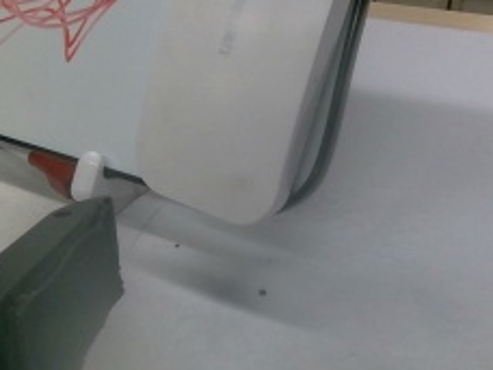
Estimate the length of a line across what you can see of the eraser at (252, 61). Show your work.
Real size ~ 5.9 cm
Opposite edges: (161, 39), (325, 80)
Apparent size = sqrt((325 - 161)**2 + (80 - 39)**2) = 169 px
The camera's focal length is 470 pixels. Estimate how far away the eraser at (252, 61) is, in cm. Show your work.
Depth = focal length * real size / apparent size = 470 * 5.9 / 169 = 16.4 cm
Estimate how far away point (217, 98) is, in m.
0.159
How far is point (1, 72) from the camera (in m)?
0.234
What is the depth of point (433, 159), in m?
0.249
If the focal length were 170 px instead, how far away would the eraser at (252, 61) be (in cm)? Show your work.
Depth = focal length * real size / apparent size = 170 * 5.9 / 169 = 5.9 cm
